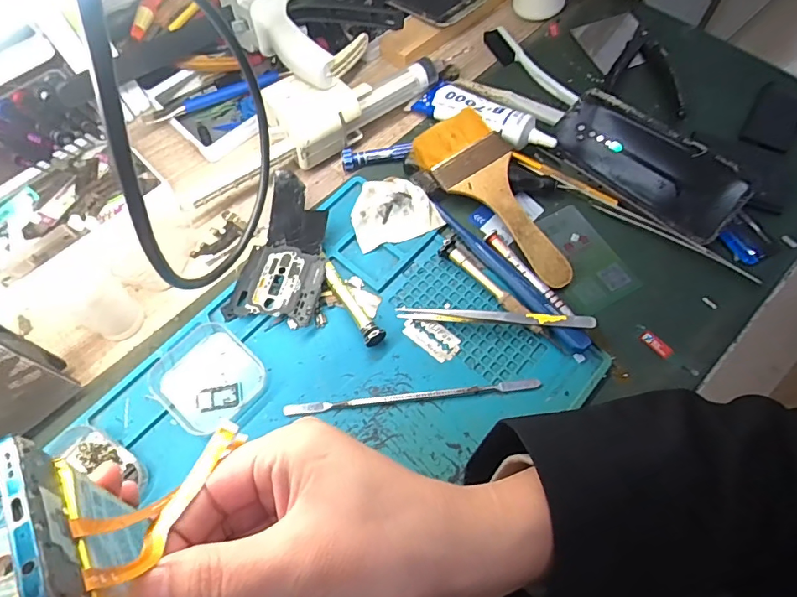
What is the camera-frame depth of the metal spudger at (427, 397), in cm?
33.0
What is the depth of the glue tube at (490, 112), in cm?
41.9
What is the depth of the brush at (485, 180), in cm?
38.3
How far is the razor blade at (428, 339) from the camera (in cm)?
35.1
